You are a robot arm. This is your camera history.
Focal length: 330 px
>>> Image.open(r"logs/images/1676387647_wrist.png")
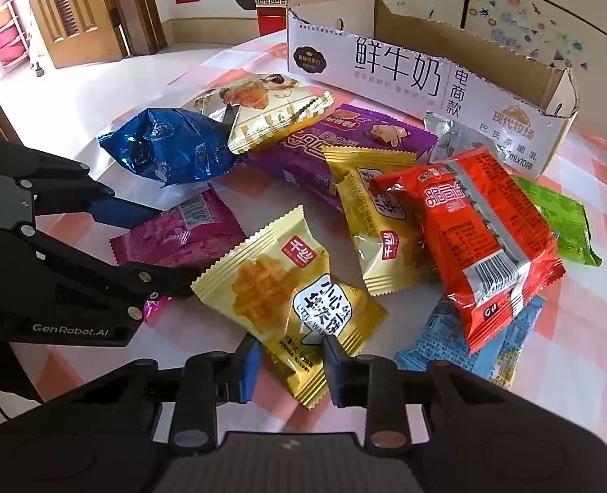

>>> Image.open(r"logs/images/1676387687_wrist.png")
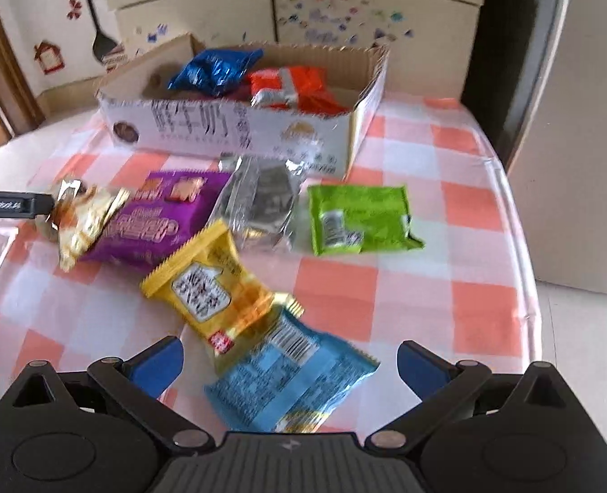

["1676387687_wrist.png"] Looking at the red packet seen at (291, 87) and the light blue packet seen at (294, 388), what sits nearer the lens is the light blue packet.
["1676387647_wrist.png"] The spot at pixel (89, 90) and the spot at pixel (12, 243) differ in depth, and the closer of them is the spot at pixel (12, 243).
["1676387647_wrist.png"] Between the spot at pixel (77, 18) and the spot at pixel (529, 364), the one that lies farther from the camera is the spot at pixel (77, 18).
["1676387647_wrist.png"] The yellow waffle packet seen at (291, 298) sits 14.2 cm from the camera.
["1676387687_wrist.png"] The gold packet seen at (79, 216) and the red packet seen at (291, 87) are 22.2 cm apart.
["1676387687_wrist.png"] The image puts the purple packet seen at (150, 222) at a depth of 23.0 cm.
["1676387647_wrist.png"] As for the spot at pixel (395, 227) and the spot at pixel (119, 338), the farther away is the spot at pixel (395, 227).
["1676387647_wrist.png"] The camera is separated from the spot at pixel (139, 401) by 6.4 cm.
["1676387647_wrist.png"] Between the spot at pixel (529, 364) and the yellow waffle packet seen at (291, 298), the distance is 14.6 cm.
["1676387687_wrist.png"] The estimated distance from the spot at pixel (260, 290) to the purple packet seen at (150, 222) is 10.2 cm.
